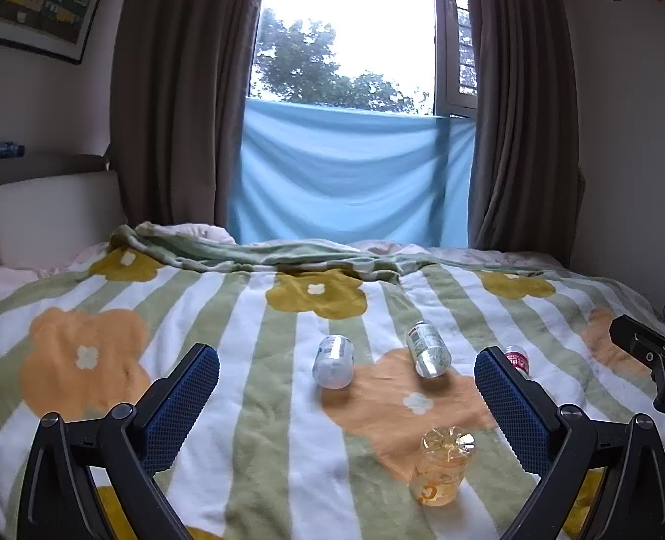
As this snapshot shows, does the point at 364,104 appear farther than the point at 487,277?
Yes

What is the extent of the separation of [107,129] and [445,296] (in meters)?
1.440

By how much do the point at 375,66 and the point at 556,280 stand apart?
1.163 m

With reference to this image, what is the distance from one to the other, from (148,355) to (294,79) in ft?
4.022

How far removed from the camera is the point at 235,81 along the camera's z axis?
0.958 metres

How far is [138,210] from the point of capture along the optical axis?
103.3 centimetres

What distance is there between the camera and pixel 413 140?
4.086ft

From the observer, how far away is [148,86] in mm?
889

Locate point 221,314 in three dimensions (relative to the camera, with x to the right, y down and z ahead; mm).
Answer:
(-232, 94, 606)

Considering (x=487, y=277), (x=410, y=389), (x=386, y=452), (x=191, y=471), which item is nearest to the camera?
(x=191, y=471)

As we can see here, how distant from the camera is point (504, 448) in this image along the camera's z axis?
301 mm

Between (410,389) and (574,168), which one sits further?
(574,168)

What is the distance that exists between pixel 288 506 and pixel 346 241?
3.866 ft

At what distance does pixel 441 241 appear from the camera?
1399 mm

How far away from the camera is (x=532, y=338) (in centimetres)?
55.2

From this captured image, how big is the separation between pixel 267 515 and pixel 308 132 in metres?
1.282

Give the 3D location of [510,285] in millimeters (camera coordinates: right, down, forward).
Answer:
(490, 45, 744)

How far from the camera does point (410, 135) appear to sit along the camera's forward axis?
123.8 cm

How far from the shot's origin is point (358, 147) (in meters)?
1.241

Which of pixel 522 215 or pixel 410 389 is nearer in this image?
pixel 410 389

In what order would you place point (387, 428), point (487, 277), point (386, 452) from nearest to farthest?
point (386, 452)
point (387, 428)
point (487, 277)

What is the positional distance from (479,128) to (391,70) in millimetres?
487

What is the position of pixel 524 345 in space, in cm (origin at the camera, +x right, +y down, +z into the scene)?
(40.3, 16.2, 53.8)
